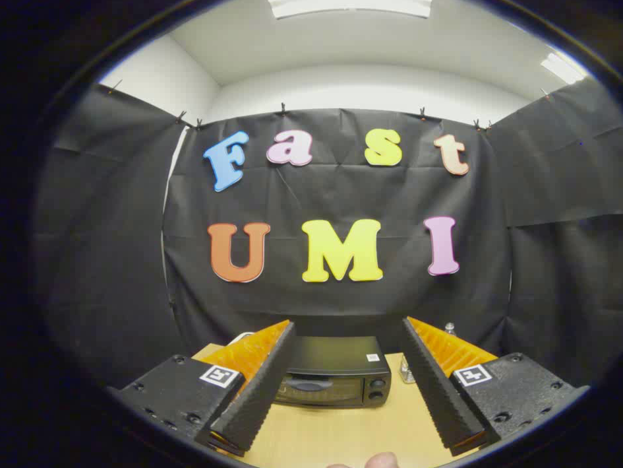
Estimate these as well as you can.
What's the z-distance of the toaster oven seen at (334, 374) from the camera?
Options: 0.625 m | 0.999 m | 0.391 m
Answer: 0.391 m
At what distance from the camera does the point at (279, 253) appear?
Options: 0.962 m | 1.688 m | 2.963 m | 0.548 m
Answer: 0.962 m
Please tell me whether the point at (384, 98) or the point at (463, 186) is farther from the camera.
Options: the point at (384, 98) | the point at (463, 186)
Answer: the point at (384, 98)
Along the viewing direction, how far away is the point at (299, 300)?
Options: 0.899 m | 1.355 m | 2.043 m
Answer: 0.899 m
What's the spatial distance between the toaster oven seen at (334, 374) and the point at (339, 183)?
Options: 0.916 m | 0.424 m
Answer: 0.916 m
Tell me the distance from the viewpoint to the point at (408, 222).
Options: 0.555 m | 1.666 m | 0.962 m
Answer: 0.962 m
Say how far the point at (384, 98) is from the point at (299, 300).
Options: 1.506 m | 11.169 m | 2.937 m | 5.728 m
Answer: 1.506 m
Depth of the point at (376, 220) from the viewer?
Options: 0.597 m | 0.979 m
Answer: 0.979 m
